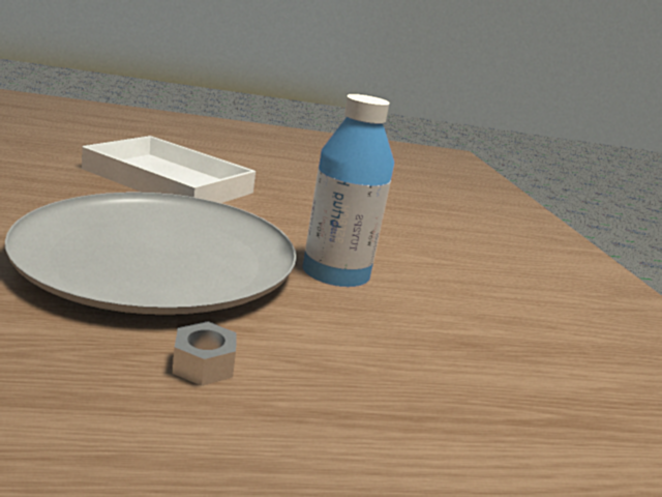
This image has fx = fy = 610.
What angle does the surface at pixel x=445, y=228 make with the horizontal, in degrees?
~0 degrees.
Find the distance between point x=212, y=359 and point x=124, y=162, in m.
~0.32 m.
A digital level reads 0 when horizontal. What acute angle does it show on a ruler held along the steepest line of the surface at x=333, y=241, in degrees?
~90 degrees.
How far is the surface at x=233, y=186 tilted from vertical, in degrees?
~0 degrees.
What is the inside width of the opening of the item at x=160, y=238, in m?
~0.20 m.
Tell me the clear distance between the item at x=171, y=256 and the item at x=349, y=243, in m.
~0.01 m.
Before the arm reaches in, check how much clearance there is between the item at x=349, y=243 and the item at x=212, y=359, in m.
~0.12 m.
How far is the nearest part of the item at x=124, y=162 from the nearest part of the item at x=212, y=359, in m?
~0.22 m.
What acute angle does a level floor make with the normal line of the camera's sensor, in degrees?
~22 degrees.
